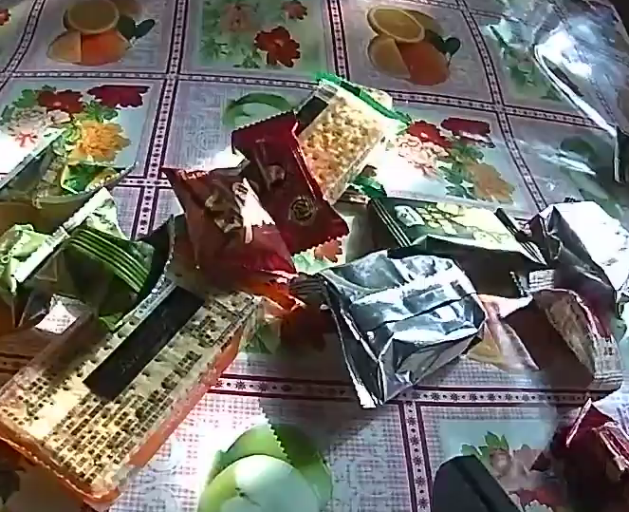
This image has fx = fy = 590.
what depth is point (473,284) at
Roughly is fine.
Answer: 29 centimetres
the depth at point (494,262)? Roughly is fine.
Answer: 29 centimetres
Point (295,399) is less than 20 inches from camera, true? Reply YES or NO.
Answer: YES
